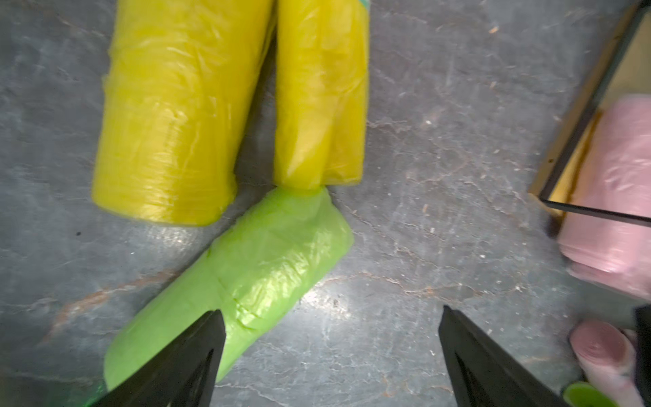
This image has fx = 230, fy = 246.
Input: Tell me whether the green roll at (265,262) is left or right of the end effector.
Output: Pretty sure it's left.
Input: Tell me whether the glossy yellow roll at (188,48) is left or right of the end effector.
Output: Pretty sure it's left.
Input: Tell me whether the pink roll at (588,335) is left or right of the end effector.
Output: Pretty sure it's right.
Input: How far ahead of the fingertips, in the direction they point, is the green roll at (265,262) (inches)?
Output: 1.0 inches more.
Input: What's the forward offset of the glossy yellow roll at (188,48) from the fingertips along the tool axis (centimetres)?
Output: About 4.5 centimetres, forward only.
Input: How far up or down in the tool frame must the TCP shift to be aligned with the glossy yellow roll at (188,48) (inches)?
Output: The gripper should go 3.8 inches up.
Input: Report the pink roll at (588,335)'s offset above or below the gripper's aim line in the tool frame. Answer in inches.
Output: The gripper should go 7.3 inches down.
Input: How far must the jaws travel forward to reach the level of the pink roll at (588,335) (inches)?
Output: 4.7 inches.
